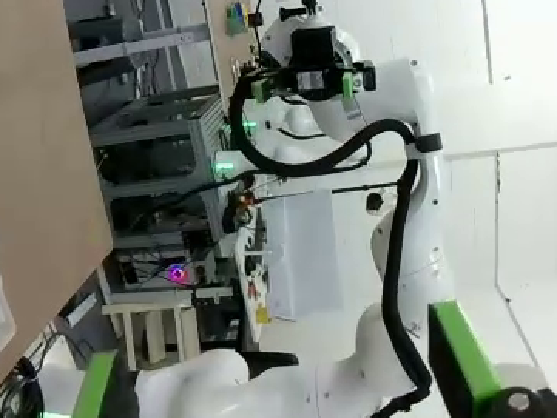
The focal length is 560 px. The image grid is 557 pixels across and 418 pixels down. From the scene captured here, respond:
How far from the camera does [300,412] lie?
2.905 ft

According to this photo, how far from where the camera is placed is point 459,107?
14.162 ft

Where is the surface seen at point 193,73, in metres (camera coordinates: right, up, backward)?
(-0.704, 1.125, -4.528)

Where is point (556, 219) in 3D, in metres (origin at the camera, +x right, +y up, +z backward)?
(2.466, -0.120, -4.572)

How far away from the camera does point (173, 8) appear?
14.146ft

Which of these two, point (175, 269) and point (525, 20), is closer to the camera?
point (175, 269)

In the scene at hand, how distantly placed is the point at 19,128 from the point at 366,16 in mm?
3766

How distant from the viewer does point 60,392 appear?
3.090 feet

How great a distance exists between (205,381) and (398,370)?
12.92 inches

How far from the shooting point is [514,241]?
15.474 feet

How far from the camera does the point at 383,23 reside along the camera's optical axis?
4136 mm

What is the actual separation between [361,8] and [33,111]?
3.703 meters

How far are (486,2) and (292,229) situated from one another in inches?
101.50

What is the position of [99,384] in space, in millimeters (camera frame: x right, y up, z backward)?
(-44, -44, -129)

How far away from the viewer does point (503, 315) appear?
175.31 inches

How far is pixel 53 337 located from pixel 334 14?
368.7cm

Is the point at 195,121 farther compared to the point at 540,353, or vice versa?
the point at 540,353

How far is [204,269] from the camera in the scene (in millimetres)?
3036

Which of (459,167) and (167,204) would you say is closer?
(167,204)

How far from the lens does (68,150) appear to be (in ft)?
3.127

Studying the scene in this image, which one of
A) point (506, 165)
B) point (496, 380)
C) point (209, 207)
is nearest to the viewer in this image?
point (496, 380)

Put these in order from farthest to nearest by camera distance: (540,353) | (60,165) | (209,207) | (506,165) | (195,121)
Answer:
(506,165), (540,353), (209,207), (195,121), (60,165)

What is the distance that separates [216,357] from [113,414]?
887 millimetres
